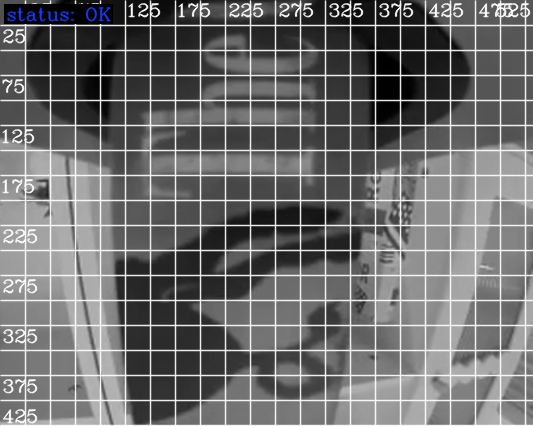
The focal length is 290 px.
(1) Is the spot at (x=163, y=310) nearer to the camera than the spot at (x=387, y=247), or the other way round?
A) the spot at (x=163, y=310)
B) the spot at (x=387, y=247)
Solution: A
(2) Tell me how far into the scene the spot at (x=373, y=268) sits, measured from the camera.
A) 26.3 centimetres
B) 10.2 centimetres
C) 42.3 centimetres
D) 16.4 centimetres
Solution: C
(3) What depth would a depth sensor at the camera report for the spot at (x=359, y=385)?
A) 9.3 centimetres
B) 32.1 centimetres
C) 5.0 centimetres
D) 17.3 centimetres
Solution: B
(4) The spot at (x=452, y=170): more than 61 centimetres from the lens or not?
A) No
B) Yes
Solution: A
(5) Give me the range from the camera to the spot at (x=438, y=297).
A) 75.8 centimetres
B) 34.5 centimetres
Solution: B
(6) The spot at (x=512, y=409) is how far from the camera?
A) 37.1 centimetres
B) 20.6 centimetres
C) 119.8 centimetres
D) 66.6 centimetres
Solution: C
